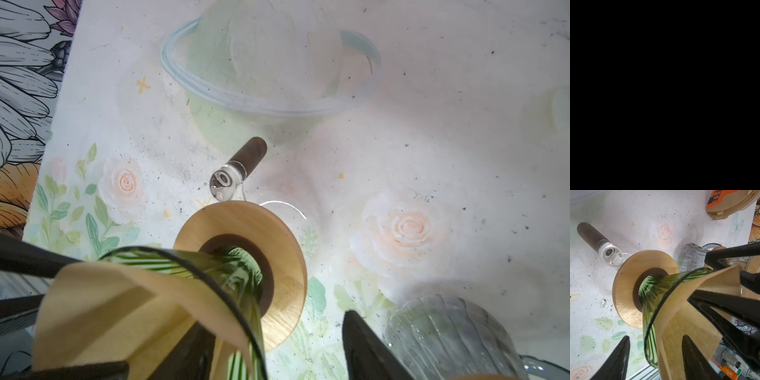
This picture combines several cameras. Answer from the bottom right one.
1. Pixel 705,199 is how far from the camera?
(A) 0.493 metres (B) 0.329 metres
(B)
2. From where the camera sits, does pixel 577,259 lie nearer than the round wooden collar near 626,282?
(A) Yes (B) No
(B)
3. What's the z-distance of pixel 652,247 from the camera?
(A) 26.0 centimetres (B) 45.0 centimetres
(A)
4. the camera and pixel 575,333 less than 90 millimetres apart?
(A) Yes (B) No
(B)
